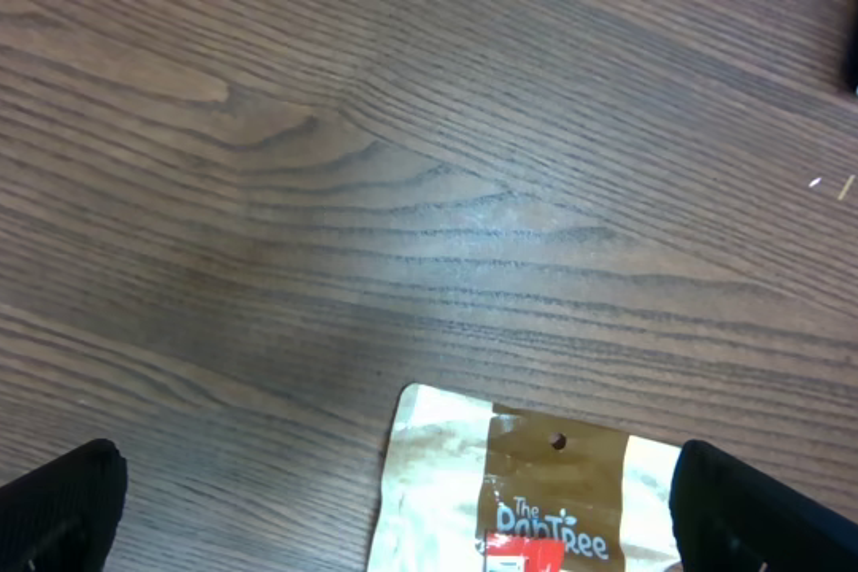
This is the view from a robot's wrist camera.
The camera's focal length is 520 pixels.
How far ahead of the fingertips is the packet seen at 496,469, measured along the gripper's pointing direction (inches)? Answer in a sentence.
The forward distance from the fingertips along the gripper's pointing direction to the packet seen at 496,469 is 4.4 in.
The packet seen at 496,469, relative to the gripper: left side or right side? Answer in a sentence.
Measured against the claw, the packet seen at 496,469 lies right.
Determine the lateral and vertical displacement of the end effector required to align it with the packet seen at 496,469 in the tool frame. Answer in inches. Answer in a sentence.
The sideways and vertical offset from the gripper's axis to the packet seen at 496,469 is 2.0 in right and 4.5 in down.
